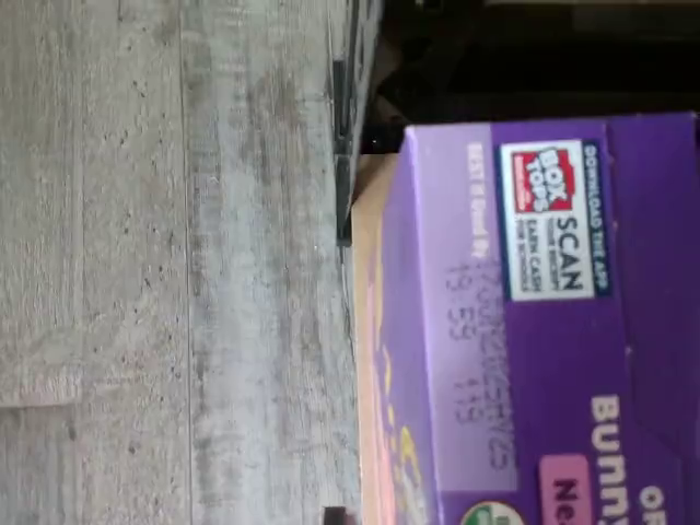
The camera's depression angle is 81 deg.
